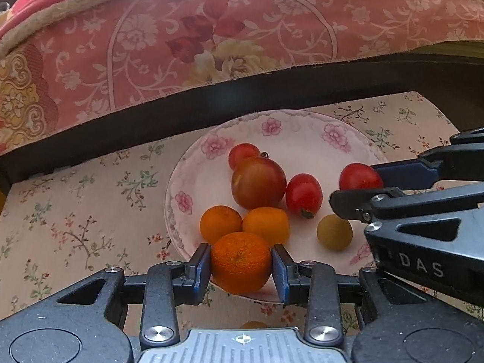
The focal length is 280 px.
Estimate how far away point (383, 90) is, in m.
0.317
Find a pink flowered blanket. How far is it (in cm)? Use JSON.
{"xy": [206, 41], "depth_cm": 25.5}
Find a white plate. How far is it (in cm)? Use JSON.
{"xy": [304, 131], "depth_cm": 26.2}
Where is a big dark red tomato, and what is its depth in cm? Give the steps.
Pixel: (258, 182)
Endpoints: (231, 185), (286, 178)
Apparent span = √((286 - 231)² + (185 - 178)²) = 55 px
True span ≈ 4.2 cm
Distance from the camera = focal length · true span / apparent span = 280 · 4.2 / 55 = 21.4 cm
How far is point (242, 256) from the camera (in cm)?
13.7
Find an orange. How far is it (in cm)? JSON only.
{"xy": [241, 262], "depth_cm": 13.6}
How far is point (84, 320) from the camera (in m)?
0.060
